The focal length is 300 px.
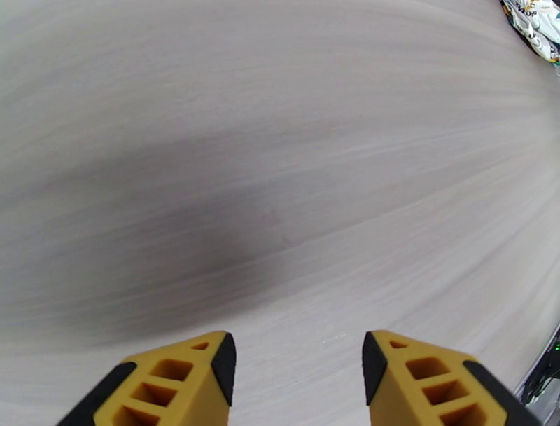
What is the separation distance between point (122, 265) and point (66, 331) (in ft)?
0.161

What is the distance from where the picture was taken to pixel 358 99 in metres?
0.159

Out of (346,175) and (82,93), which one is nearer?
(82,93)

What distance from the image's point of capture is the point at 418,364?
0.067m

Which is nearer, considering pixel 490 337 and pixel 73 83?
pixel 73 83

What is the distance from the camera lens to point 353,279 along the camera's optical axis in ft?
0.495

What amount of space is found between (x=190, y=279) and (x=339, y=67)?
0.457 feet

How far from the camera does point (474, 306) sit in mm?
193

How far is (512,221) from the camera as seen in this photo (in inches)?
8.68

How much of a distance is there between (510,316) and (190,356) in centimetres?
31.1

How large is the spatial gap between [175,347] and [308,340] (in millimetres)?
84

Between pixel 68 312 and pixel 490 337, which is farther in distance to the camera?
pixel 490 337

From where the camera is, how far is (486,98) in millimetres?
217

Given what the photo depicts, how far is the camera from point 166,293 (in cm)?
11.8

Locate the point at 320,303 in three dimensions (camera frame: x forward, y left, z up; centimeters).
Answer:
(14.3, -1.7, -4.8)

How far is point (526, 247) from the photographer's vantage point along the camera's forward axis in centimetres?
23.6

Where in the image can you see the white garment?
(536, 24)

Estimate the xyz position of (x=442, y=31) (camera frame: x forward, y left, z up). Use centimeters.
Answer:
(20.2, -14.1, 16.2)
